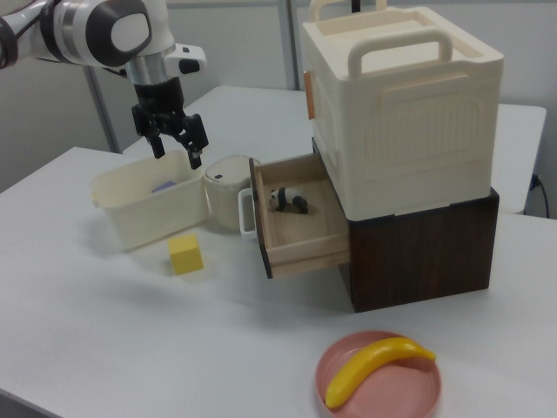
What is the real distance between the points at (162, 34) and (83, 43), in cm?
13.9
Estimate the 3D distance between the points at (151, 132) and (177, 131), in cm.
5.9
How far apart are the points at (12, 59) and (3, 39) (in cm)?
3.0
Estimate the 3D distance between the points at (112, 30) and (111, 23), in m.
0.009
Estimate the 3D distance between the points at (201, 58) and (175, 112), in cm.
10.2
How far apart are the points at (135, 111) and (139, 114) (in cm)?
1.0
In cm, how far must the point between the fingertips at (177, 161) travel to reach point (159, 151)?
4.5
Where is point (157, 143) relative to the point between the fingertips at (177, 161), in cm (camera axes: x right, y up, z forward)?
-3.9, 3.4, 0.4
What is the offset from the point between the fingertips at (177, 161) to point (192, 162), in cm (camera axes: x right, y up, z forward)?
3.4, -0.5, -4.0
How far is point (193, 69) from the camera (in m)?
0.850
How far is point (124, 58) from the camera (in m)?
0.749
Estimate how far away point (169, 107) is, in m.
0.875
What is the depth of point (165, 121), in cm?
90.3
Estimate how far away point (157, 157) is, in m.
0.989
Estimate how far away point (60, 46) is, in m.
0.740
